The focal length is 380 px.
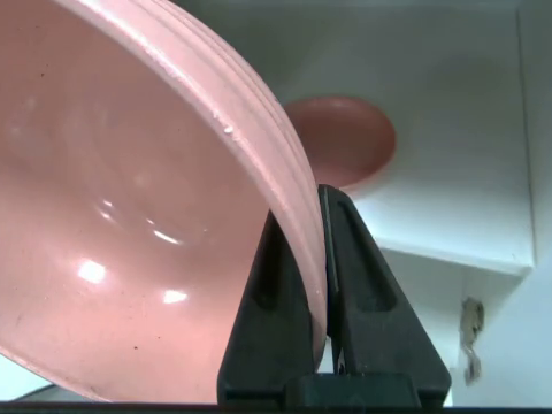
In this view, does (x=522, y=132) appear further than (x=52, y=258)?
Yes

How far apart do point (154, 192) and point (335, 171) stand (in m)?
0.31

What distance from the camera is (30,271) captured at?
0.480 ft

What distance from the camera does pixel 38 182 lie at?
0.470 feet

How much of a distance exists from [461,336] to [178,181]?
52.5 cm

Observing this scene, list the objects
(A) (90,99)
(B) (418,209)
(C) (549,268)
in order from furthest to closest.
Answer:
(B) (418,209) > (C) (549,268) > (A) (90,99)

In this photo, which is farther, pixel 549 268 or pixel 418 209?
pixel 418 209

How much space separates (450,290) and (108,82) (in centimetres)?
58.5

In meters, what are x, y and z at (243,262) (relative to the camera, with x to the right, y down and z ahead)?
(-0.012, 0.021, 0.142)

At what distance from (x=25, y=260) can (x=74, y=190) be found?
3.2cm

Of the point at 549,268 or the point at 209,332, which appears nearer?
the point at 209,332

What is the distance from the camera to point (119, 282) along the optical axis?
0.513 ft

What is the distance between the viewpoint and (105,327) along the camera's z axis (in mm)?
151

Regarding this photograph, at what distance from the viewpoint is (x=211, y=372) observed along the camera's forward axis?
0.14m

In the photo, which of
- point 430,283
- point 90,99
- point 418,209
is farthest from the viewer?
point 430,283

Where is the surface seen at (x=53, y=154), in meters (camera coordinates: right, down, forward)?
(-0.083, -0.019, 0.141)

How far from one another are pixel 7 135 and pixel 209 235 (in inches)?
3.12

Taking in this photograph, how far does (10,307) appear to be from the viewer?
14.1 centimetres

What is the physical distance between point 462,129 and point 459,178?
3.61 inches

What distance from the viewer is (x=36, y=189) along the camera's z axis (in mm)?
144

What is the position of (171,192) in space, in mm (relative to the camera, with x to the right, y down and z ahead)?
(-40, -5, 146)

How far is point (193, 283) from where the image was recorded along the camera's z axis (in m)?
0.15

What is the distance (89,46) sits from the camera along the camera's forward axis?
0.383 feet
